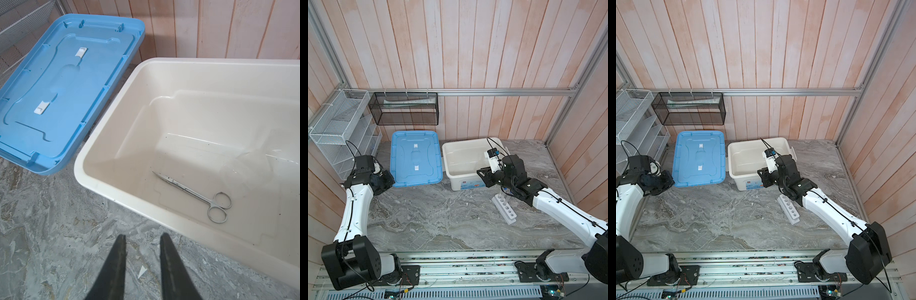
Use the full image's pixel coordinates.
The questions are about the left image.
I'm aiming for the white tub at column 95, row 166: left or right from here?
left

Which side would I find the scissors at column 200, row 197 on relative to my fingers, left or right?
right

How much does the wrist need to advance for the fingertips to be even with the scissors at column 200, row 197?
approximately 0.179m

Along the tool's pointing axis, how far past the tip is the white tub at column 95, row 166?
approximately 0.136m

